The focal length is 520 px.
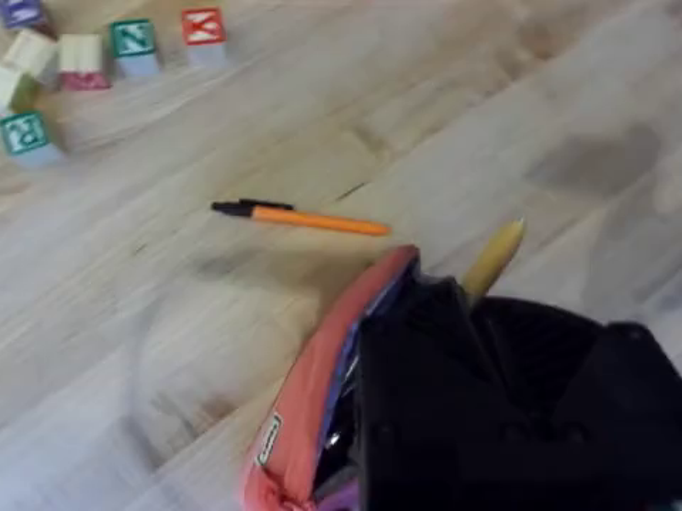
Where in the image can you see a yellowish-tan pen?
(495, 253)

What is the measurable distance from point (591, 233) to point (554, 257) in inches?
1.68

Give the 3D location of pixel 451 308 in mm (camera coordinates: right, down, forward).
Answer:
(36, 17, 167)

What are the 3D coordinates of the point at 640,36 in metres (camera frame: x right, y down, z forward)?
(0.287, -0.211, 0.496)

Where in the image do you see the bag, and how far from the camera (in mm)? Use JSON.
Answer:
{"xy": [327, 372], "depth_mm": 310}

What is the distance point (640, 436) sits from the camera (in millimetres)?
116

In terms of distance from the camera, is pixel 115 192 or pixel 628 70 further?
pixel 628 70

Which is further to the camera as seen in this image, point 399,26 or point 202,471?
point 399,26

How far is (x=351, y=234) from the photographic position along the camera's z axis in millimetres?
430

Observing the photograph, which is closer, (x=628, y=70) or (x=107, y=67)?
(x=107, y=67)

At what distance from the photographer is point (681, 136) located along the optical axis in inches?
19.08

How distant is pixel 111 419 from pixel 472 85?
0.407m

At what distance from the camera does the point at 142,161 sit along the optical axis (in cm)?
42.0

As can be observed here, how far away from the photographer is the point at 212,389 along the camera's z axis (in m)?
0.400

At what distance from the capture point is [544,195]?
0.458 meters

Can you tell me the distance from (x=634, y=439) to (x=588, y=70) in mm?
457

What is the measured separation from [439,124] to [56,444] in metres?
0.398

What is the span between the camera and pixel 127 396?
1.287 ft

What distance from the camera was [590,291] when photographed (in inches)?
17.69
